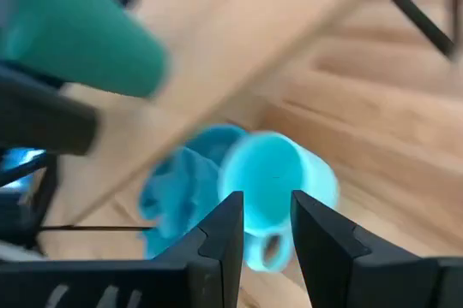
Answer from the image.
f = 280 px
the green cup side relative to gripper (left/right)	Left
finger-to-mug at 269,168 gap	17.8 cm
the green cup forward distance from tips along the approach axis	10.6 cm
